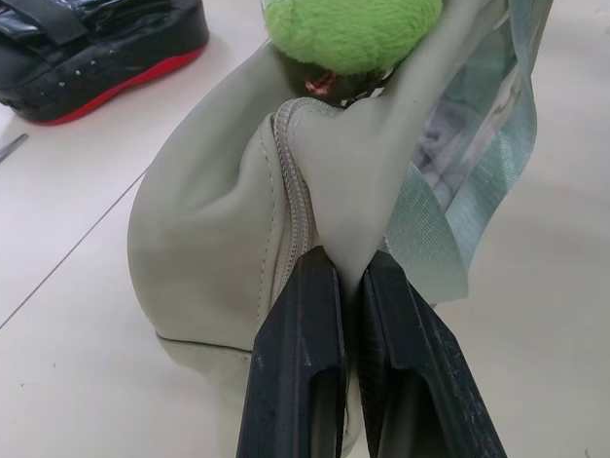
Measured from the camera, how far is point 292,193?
97mm

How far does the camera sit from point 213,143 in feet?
0.342

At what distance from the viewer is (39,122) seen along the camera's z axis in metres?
0.368

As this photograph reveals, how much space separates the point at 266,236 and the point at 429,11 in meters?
0.078

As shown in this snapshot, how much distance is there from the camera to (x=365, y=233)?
0.263 ft

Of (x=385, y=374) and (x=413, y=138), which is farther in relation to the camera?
(x=413, y=138)

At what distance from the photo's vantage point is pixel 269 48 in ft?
0.386

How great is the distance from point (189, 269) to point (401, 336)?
2.55 inches

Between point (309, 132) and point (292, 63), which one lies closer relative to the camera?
point (309, 132)

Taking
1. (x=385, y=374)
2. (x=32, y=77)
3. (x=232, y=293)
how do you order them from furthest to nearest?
(x=32, y=77) → (x=232, y=293) → (x=385, y=374)

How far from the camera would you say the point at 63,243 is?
277 millimetres

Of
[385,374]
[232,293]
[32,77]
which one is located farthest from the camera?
[32,77]

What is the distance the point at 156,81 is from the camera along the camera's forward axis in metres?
0.400

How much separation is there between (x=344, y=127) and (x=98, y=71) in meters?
0.349

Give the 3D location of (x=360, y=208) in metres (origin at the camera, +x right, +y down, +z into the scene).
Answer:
(0.012, -0.004, 0.081)

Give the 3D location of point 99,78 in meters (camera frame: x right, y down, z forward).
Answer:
(-0.192, -0.141, 0.356)

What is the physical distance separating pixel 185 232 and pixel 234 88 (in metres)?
0.045

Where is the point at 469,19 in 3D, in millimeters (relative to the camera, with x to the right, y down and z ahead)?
(50, -64, 117)

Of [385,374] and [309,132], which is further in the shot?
[309,132]

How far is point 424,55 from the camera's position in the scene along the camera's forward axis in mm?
105

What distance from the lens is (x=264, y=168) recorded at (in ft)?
0.323

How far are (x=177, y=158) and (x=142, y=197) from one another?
14 mm

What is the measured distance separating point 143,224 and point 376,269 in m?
0.061
